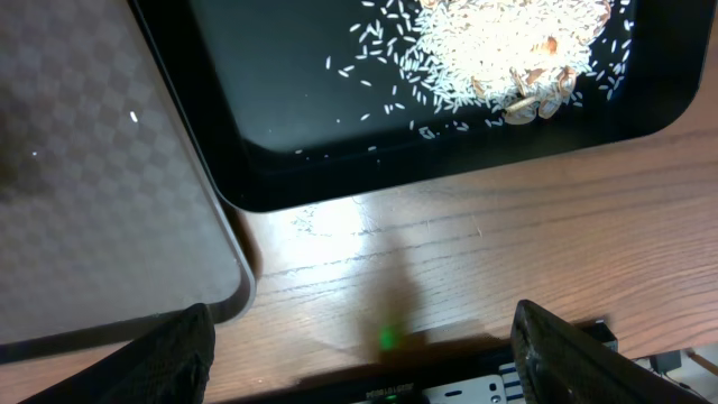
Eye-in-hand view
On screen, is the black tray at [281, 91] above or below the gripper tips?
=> above
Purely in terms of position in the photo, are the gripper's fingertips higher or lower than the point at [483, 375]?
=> higher
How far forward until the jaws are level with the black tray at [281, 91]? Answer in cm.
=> 16.4 cm
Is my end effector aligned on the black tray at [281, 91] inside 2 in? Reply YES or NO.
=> NO
